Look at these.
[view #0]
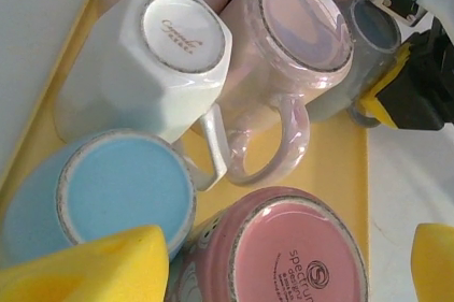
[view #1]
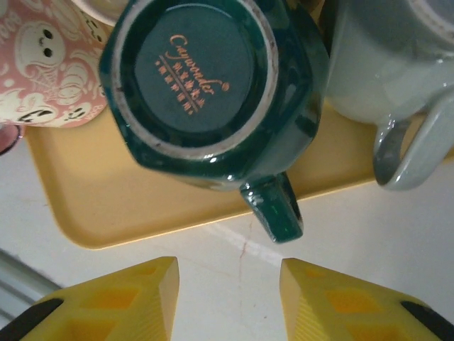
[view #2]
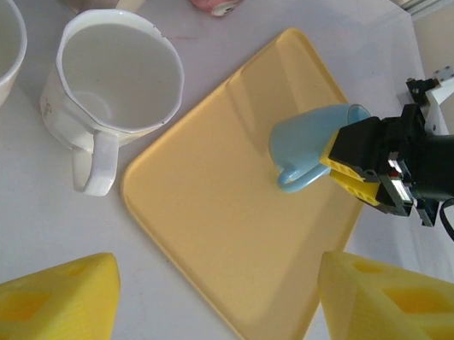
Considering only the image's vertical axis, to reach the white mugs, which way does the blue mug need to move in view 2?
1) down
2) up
2
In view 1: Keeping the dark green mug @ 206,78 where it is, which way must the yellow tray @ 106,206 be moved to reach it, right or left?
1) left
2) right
2
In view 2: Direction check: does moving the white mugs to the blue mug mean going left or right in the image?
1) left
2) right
2
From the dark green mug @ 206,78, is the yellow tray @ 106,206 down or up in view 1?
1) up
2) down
2
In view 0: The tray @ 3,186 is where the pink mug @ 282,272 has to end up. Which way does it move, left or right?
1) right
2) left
2
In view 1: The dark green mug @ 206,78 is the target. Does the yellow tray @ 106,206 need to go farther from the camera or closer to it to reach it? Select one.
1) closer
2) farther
1
